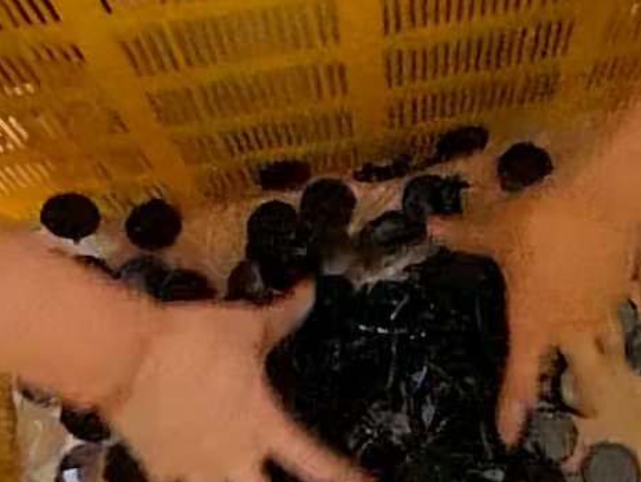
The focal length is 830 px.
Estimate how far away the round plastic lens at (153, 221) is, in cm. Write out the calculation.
Edge pixels: (124, 224), (183, 224)
True size: about 3.9 cm
Size in the image = 183 - 124 = 59 px
Distance from the camera = focal length * true size / size in the image = 830 * 3.9 / 59 = 54.9 cm
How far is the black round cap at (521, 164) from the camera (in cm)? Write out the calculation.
Edge pixels: (495, 167), (554, 167)
True size: about 3.9 cm
Size in the image = 554 - 495 = 59 px
Distance from the camera = focal length * true size / size in the image = 830 * 3.9 / 59 = 54.9 cm
